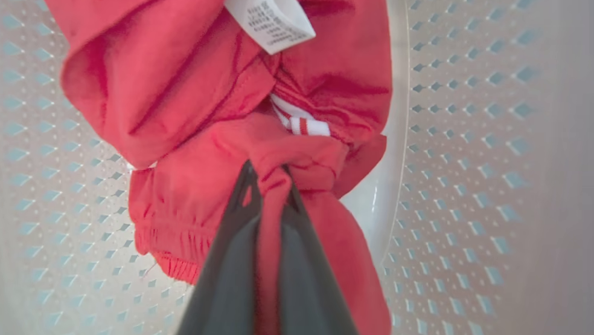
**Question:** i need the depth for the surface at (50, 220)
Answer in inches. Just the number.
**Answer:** 6

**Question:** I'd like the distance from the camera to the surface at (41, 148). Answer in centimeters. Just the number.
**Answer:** 15

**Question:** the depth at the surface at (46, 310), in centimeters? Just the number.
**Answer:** 15

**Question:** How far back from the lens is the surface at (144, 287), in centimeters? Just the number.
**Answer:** 20

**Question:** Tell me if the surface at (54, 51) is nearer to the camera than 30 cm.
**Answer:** yes

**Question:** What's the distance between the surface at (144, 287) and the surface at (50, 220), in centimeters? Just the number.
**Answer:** 8

